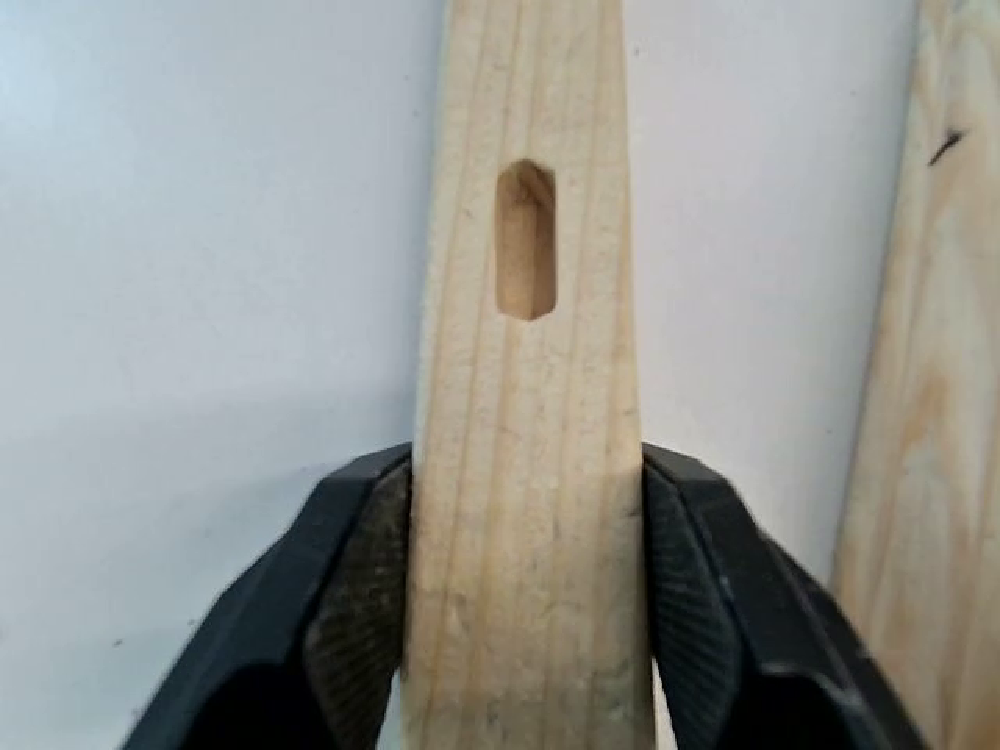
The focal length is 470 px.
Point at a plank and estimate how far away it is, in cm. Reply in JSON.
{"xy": [525, 632], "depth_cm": 7.5}
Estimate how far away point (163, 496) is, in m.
0.096
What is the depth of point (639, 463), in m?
0.079
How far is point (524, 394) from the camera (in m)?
0.082
